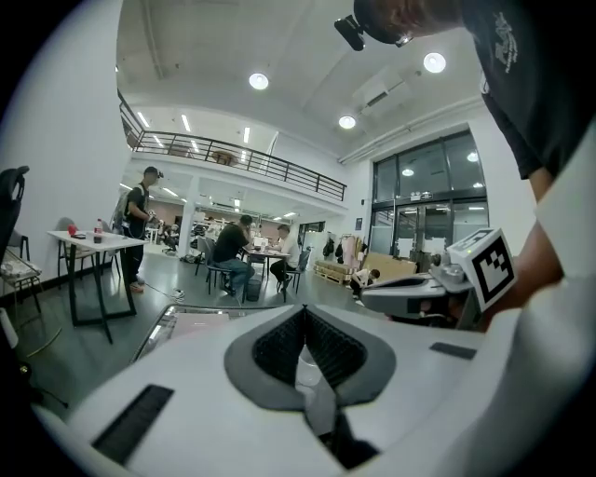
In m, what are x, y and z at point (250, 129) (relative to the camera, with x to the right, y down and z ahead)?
(-2.040, -4.578, 4.850)

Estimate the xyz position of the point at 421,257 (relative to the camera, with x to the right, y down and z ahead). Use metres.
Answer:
(3.143, 0.506, 2.952)

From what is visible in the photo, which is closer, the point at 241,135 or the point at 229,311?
the point at 229,311

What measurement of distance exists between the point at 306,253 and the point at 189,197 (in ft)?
11.01

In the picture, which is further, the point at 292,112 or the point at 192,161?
the point at 292,112

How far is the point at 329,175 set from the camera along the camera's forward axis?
5263 millimetres

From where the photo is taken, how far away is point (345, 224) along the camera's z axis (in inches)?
210.09

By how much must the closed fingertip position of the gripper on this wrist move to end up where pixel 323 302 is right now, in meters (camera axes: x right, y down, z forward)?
(0.403, 1.053, 2.165)

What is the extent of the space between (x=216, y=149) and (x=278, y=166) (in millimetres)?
2193

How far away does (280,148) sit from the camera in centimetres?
452.1

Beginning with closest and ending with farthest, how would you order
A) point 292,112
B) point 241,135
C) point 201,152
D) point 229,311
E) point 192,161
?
point 229,311 < point 192,161 < point 201,152 < point 292,112 < point 241,135

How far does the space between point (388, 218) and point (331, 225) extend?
247.4cm

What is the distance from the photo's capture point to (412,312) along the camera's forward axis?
13.2cm

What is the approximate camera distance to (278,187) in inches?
165.40

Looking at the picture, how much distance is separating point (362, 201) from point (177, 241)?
6786mm

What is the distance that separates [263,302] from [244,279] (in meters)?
0.43

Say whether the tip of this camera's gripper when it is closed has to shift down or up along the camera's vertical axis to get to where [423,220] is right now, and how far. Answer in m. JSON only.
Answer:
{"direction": "up", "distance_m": 0.526}

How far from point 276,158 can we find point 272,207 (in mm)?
2067

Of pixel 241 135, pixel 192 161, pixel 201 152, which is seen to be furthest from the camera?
pixel 241 135

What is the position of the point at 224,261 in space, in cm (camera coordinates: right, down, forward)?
(-106.4, 33.2, 185.0)

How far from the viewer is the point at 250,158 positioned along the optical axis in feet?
13.33

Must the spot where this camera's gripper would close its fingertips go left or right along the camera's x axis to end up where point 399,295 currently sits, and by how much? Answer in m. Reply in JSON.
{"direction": "right", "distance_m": 0.113}

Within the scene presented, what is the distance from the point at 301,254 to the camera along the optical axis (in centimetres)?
266.1

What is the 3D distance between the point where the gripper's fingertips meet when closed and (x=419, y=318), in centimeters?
14.9

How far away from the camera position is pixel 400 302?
0.14 meters

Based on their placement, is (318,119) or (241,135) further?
(241,135)

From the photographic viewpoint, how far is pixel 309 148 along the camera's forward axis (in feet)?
16.21
